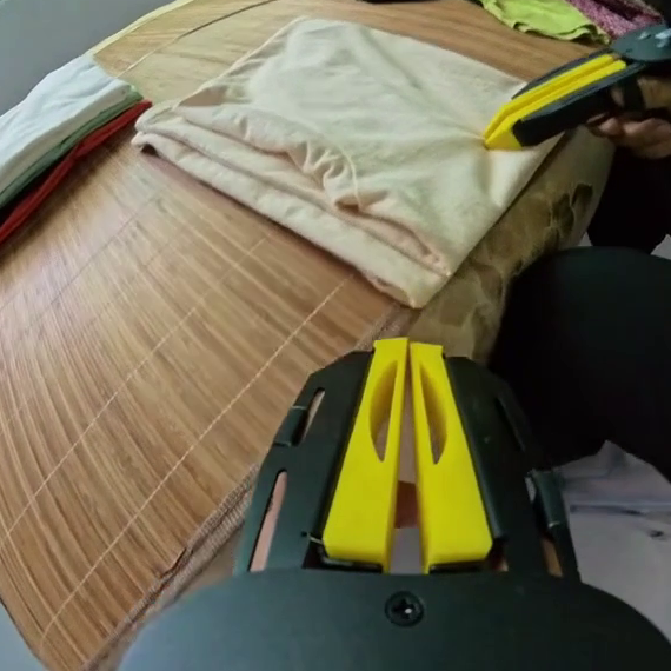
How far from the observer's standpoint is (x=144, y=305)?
0.219m

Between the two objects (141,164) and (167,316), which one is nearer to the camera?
(167,316)

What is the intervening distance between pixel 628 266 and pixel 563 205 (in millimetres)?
95

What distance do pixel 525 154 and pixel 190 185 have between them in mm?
274

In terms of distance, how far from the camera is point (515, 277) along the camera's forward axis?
8.63 inches

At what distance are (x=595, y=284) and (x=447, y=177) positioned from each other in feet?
0.424

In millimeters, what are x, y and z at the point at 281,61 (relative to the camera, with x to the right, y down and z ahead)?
(-79, -319, 318)

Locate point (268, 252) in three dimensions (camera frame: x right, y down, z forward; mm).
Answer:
(-44, -54, 215)

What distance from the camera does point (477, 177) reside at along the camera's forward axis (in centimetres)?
19.5

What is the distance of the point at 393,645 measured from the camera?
3.8cm

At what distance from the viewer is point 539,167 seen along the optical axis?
0.737ft

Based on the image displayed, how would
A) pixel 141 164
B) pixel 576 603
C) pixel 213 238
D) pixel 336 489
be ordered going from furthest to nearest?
pixel 141 164, pixel 213 238, pixel 336 489, pixel 576 603

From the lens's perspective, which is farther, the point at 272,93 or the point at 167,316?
the point at 272,93

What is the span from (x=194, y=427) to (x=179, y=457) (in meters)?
0.019

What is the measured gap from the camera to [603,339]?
17.7 centimetres

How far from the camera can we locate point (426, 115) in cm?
22.9

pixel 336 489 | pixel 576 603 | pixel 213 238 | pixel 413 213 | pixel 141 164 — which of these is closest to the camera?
pixel 576 603

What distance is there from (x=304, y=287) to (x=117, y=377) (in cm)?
13.8

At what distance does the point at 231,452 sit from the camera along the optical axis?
0.166 meters

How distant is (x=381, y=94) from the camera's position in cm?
25.1

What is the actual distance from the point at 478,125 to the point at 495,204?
0.316 feet

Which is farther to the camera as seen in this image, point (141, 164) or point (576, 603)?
point (141, 164)

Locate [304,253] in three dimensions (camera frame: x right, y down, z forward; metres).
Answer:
(-0.021, -0.052, 0.209)
